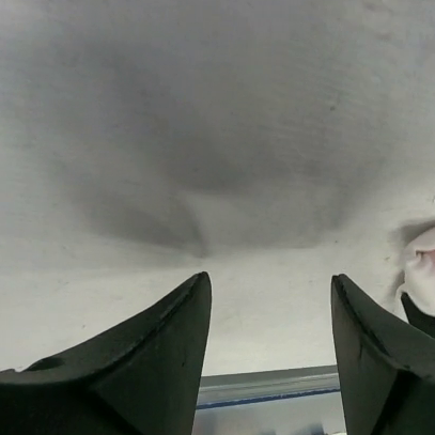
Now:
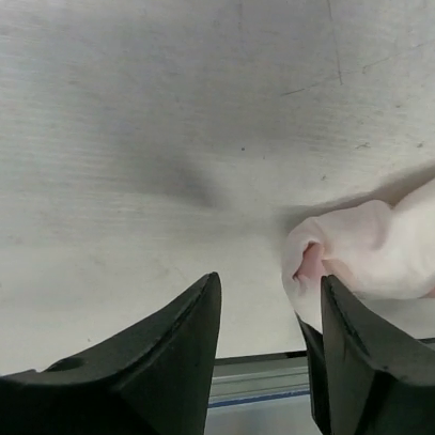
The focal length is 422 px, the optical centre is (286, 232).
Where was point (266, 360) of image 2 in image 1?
[273, 374]
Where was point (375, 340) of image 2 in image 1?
on the gripper
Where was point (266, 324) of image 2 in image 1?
[288, 350]
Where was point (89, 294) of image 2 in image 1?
hidden
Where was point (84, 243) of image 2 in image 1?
hidden
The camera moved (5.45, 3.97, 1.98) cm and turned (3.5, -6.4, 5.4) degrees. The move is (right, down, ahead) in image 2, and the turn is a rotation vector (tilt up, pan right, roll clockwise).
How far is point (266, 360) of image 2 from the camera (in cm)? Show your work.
Same point in image 1: (273, 374)
Lens distortion: small
Without the rotation = (273, 374) rotated by (-3.5, 6.4, -5.4) degrees = (335, 402)
Parallax in x = 335 - 266 = 69 px
Pixels from centre = 335 - 286 = 49 px
Depth = (focal length * move right - pixels from centre * move ahead) / parallax = (422 * 5.45 - 49 * 1.98) / 69 = (2299.9 - 97.02) / 69 = 2202.88 / 69 = 31.9 cm
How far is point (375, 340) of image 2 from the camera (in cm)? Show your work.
Same point in image 1: it moves with the camera, so can't triangulate
Estimated depth: about 8.7 cm
